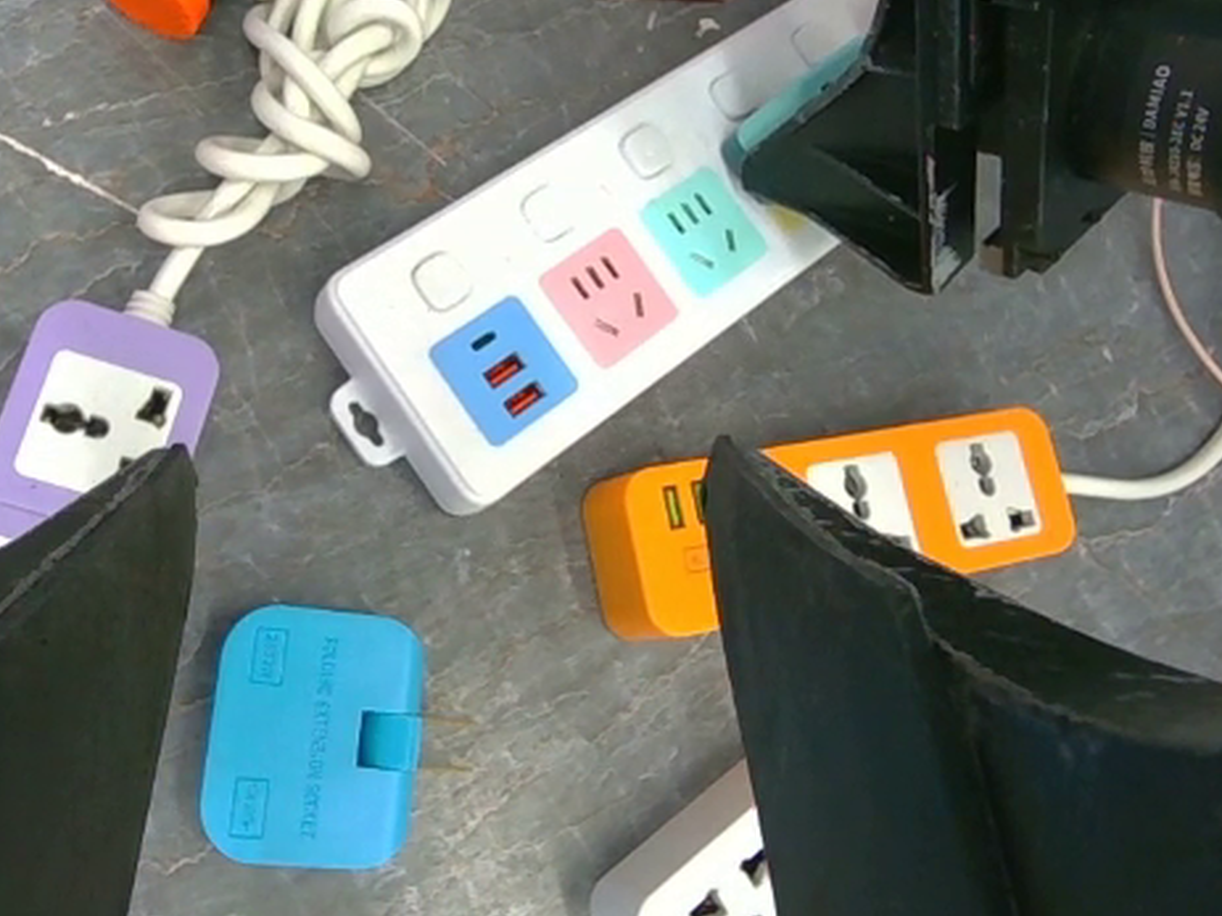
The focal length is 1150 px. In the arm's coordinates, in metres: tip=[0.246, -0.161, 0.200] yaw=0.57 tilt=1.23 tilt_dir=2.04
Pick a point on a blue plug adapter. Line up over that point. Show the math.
Blue plug adapter: at (320, 674)
Going straight down, the gripper lands at: (278, 605)
Offset right in the image ≈ 0.013 m
Offset up in the image ≈ -0.018 m
Image right, in the arm's axes = (cos(yaw), sin(yaw)) = (cos(0.57), sin(0.57)) = (0.842, 0.540)
Image up, in the arm's axes = (-sin(yaw), cos(yaw)) = (-0.540, 0.842)
Move = offset right × image right + offset up × image up = 0.013 × (0.842, 0.540) + (-0.018) × (-0.540, 0.842) = (0.021, -0.008) m
Target = tip + move = (0.246, -0.161) + (0.021, -0.008) = (0.267, -0.169) m
Distance to move = √(0.021² + (-0.008)²) = 0.022 m
Lined up before the move (within 0.02 m)? 0.022 ≥ 0.02, so no
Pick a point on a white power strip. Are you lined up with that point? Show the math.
White power strip: at (515, 318)
Going straight down, the gripper lands at: (278, 605)
Offset right in the image ≈ 0.063 m
Offset up in the image ≈ 0.082 m
Image right, in the arm's axes = (cos(yaw), sin(yaw)) = (cos(0.57), sin(0.57)) = (0.842, 0.540)
Image up, in the arm's axes = (-sin(yaw), cos(yaw)) = (-0.540, 0.842)
Move = offset right × image right + offset up × image up = 0.063 × (0.842, 0.540) + 0.082 × (-0.540, 0.842) = (0.009, 0.103) m
Target = tip + move = (0.246, -0.161) + (0.009, 0.103) = (0.255, -0.058) m
Distance to move = √(0.009² + 0.103²) = 0.103 m
Lined up (within 0.02 m)? 0.103 ≥ 0.02, so no
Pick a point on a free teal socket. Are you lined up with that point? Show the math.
Free teal socket: at (700, 225)
Going straight down, the gripper lands at: (278, 605)
Offset right in the image ≈ 0.125 m
Offset up in the image ≈ 0.118 m
Image right, in the arm's axes = (cos(yaw), sin(yaw)) = (cos(0.57), sin(0.57)) = (0.842, 0.540)
Image up, in the arm's axes = (-sin(yaw), cos(yaw)) = (-0.540, 0.842)
Move = offset right × image right + offset up × image up = 0.125 × (0.842, 0.540) + 0.118 × (-0.540, 0.842) = (0.042, 0.167) m
Target = tip + move = (0.246, -0.161) + (0.042, 0.167) = (0.288, 0.006) m
Distance to move = √(0.042² + 0.167²) = 0.172 m
Lined up (within 0.02 m)? 0.172 ≥ 0.02, so no
